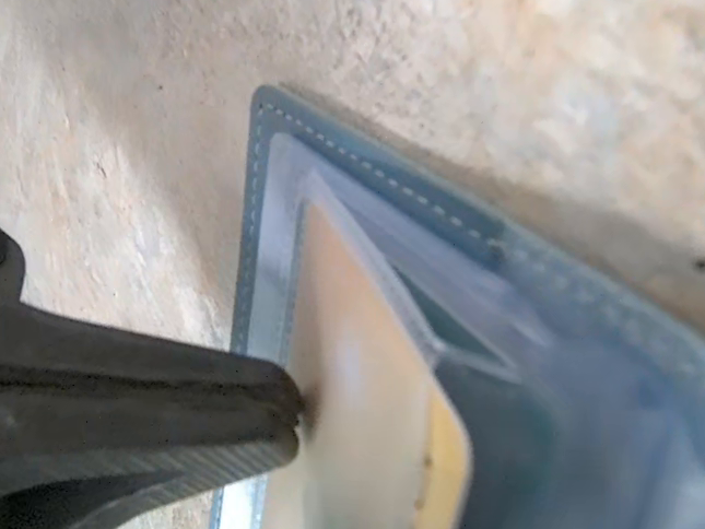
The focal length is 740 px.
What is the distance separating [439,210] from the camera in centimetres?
9.1

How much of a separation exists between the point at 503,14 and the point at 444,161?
0.74 inches

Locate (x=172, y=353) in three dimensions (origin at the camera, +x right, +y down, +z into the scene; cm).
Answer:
(-2.4, 1.1, 9.7)

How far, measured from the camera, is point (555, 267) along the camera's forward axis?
3.11 inches

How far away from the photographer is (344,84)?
107mm

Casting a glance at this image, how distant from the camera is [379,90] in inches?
3.96

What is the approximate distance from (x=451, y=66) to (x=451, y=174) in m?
0.012

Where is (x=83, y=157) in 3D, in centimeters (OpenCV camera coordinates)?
(-9.0, -3.3, 23.6)

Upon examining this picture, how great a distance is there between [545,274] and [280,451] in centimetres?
4.4

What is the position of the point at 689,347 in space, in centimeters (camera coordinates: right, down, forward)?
(2.9, 0.7, 6.8)

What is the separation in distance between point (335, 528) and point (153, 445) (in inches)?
0.96

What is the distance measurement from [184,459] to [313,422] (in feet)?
0.058

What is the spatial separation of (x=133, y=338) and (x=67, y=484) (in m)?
0.033

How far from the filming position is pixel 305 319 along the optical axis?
0.107 meters

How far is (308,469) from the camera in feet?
0.335

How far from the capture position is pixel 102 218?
0.228 meters

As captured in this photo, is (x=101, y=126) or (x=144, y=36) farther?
(x=101, y=126)

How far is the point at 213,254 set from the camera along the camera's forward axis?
158 millimetres

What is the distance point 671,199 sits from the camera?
69 mm
